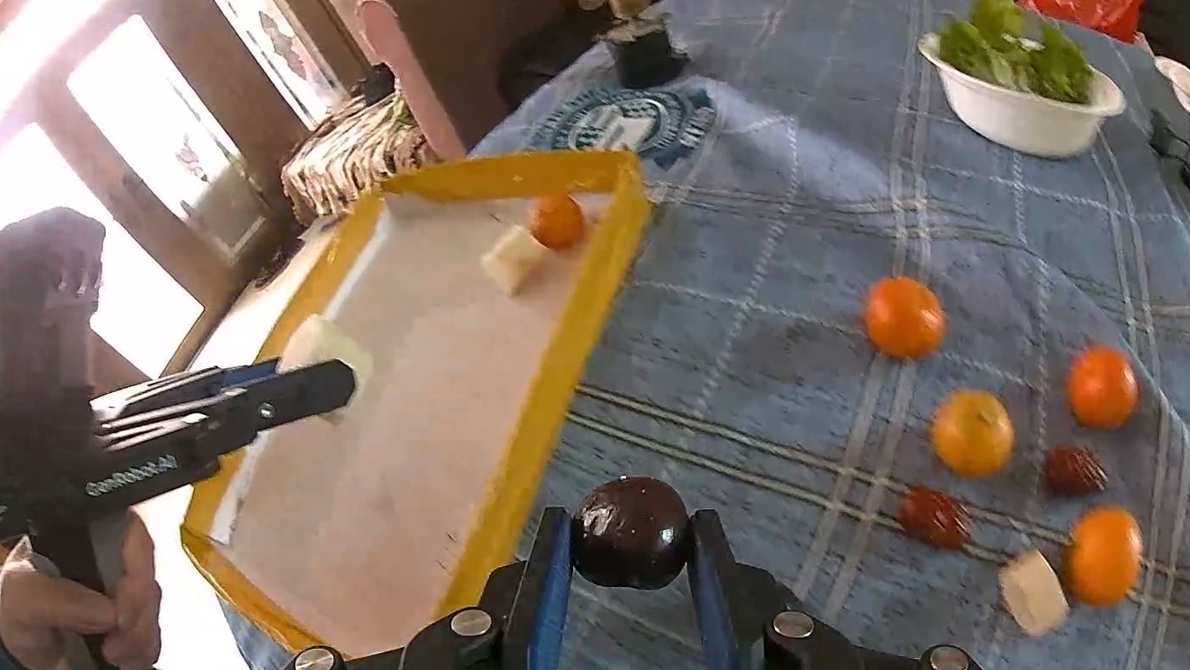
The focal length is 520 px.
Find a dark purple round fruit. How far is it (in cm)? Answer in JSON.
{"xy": [634, 520], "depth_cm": 11.2}
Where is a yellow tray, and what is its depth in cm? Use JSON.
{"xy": [526, 174], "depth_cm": 34.0}
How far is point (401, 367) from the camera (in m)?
0.307
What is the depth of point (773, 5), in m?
0.450
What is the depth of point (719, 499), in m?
0.211
